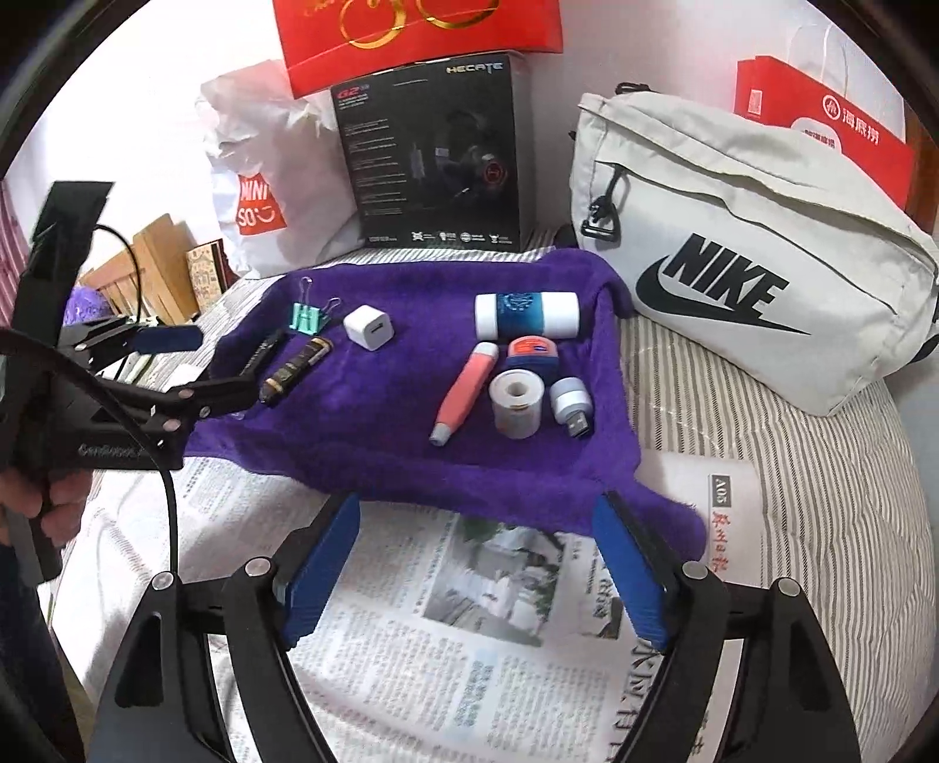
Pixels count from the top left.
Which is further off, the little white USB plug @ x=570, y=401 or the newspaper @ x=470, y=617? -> Farther: the little white USB plug
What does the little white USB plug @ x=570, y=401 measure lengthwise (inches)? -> Best guess, 1.4 inches.
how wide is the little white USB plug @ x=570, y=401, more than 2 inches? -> No
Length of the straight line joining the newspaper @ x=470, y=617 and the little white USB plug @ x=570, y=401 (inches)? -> It comes to 5.1 inches.
